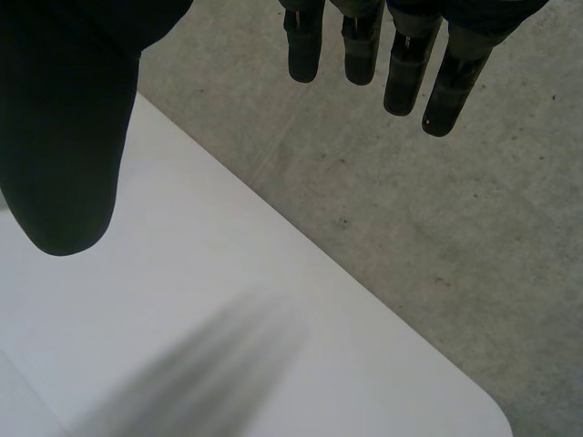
measured depth of the point at (287, 243) (mm) = 685
estimated depth of the point at (386, 281) (mm) = 699
the point at (461, 372) depth from viewpoint (mm) = 664
range the point at (461, 372) to the point at (254, 96) (mm) = 671
camera proximity the point at (254, 96) vs the point at (197, 211) = point at (197, 211)
lens-to-point at (394, 277) distance (mm) = 691
depth of the point at (252, 74) (mm) = 733
